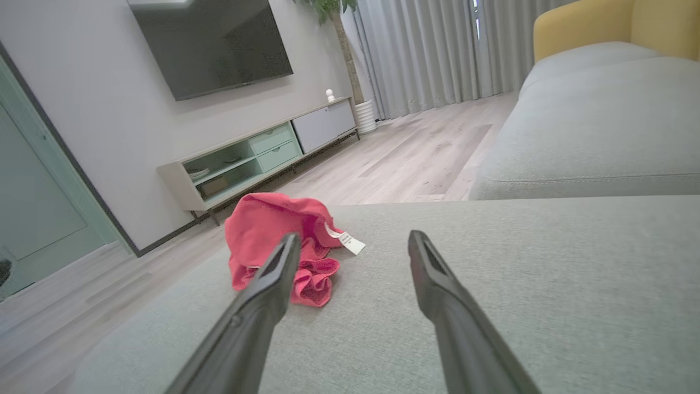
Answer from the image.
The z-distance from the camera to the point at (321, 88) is 3048 mm.
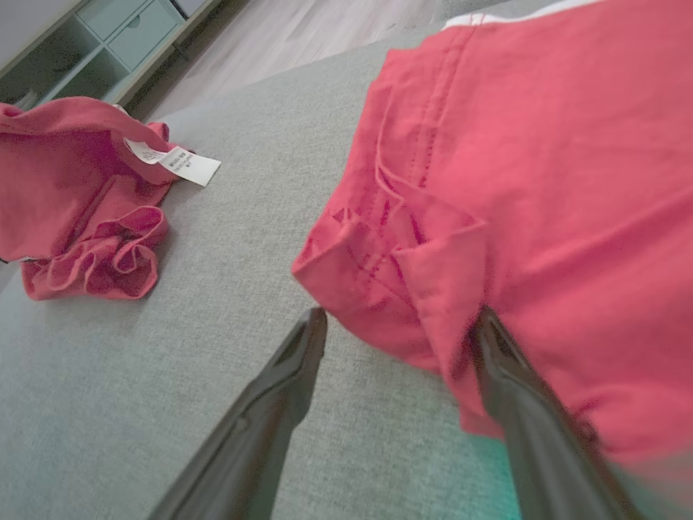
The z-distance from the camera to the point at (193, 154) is 283 mm.
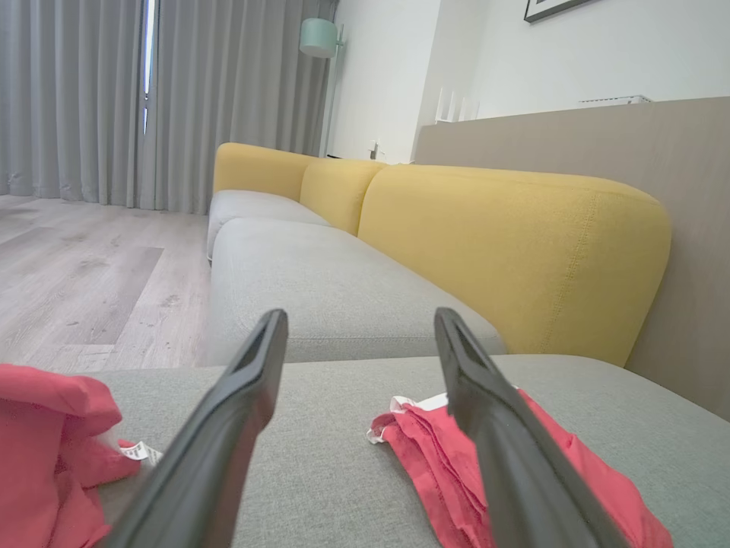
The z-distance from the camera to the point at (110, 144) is 2952 mm.
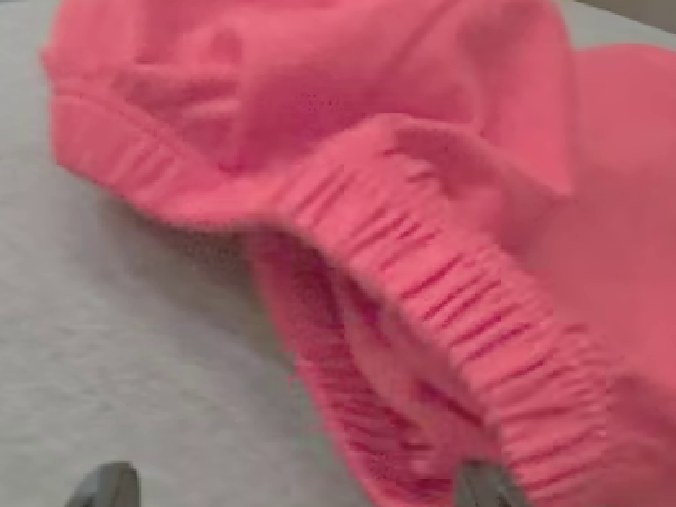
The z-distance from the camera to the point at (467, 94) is 158 mm.
